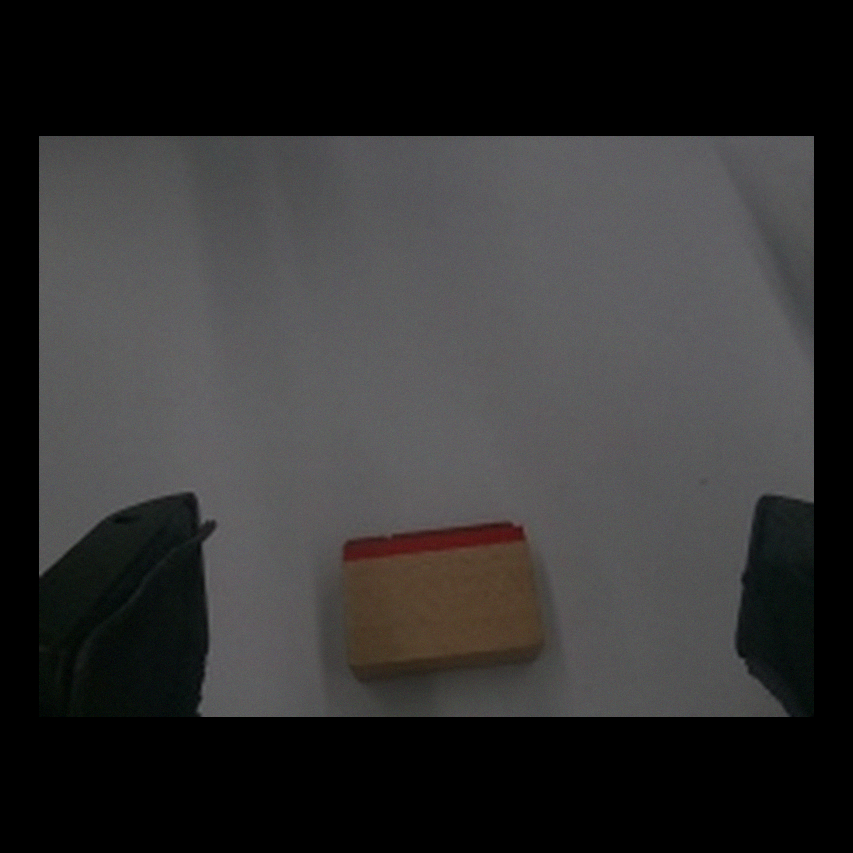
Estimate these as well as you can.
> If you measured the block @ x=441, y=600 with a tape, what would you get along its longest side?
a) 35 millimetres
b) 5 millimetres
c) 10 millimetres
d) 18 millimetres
a) 35 millimetres
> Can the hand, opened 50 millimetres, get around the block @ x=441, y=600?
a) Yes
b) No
a) Yes
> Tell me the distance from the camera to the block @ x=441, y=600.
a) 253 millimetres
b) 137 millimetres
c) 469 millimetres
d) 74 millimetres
b) 137 millimetres
